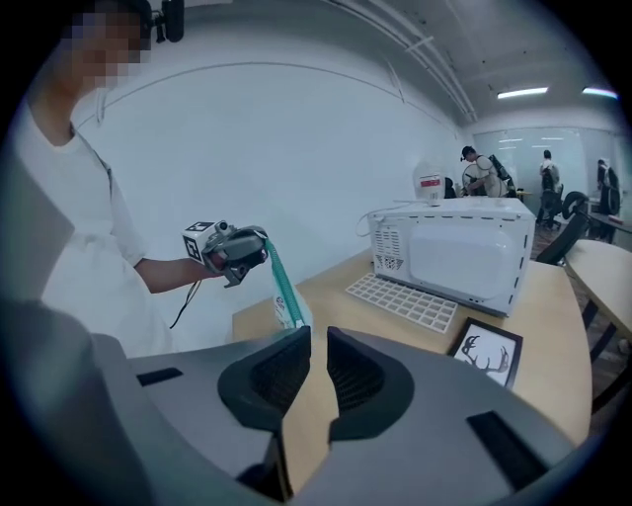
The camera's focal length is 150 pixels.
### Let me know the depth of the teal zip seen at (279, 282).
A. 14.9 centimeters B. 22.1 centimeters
B. 22.1 centimeters

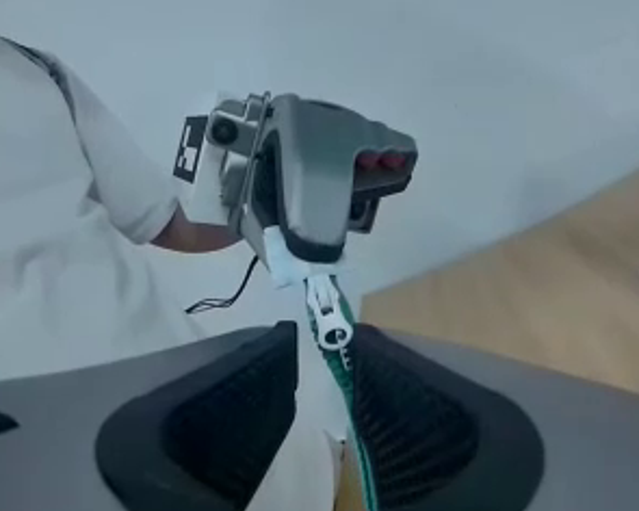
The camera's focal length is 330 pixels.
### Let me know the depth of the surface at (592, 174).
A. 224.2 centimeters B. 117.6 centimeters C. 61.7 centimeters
C. 61.7 centimeters

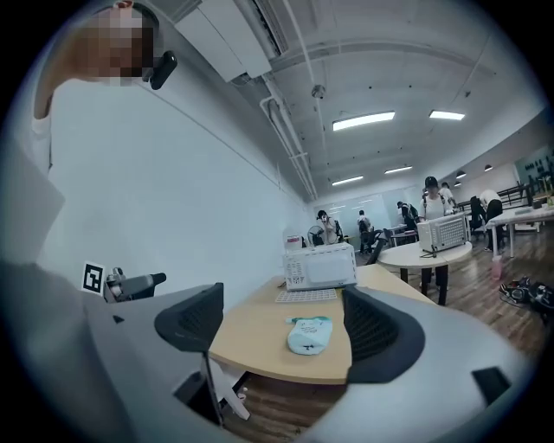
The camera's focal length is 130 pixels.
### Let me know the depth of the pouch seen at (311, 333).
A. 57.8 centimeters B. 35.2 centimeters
B. 35.2 centimeters

